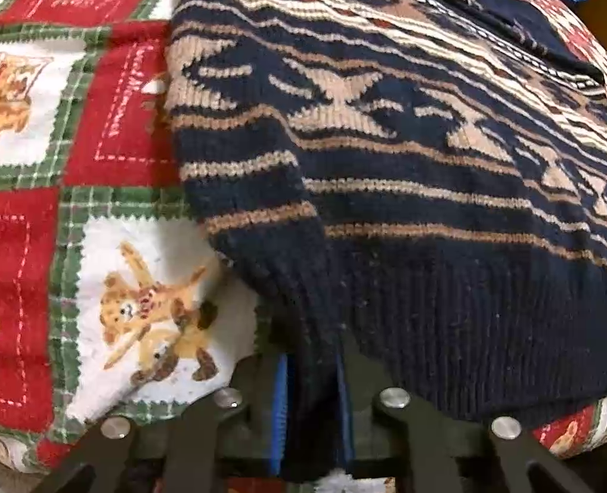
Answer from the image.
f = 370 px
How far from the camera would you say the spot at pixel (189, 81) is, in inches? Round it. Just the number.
5

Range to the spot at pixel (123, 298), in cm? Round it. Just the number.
11

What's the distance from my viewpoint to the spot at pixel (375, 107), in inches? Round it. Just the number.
6

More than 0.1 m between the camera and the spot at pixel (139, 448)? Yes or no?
No

